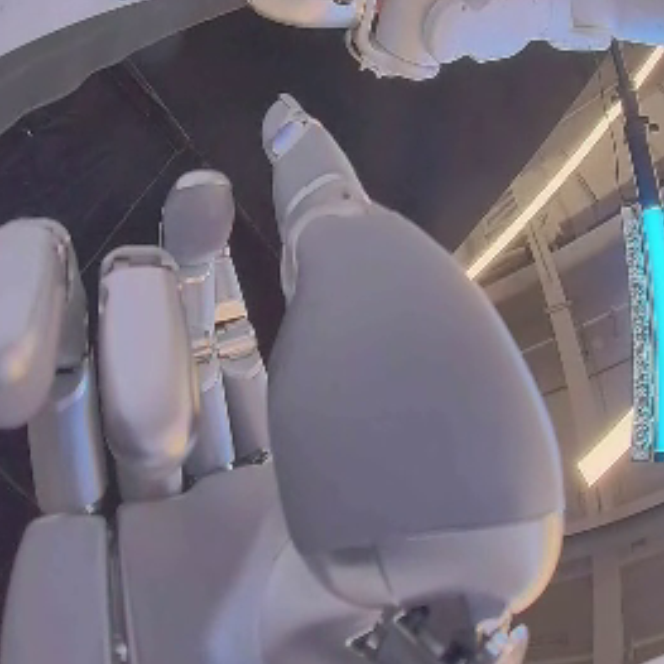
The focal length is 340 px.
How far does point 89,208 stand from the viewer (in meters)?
0.575

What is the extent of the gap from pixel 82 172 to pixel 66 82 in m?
0.393

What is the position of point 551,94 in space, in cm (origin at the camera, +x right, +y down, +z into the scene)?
(93.0, -72.8, 109.9)

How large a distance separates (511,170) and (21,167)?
1.591 meters

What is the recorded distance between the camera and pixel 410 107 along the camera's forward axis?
1042 millimetres

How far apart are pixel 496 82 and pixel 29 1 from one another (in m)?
1.351

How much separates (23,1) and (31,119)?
54.5 cm

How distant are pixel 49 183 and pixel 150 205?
0.776ft

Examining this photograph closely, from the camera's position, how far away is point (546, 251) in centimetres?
233.0

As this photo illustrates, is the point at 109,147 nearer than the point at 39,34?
No

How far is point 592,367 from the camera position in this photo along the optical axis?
2301mm

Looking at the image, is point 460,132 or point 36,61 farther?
point 460,132

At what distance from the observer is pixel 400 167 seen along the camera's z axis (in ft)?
3.798

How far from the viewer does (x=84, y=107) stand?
54.9cm

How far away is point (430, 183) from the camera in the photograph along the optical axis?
1.213m

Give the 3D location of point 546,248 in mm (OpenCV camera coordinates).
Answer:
(1671, -452, 2334)

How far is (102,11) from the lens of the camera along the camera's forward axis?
0.675ft

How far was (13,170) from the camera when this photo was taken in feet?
1.434

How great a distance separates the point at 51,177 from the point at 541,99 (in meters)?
1.629

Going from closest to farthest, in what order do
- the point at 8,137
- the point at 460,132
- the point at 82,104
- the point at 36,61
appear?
the point at 36,61 → the point at 8,137 → the point at 82,104 → the point at 460,132

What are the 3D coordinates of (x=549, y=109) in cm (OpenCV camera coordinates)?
(92.6, -68.8, 113.2)

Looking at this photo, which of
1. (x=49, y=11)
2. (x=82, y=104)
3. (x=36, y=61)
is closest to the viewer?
(x=49, y=11)
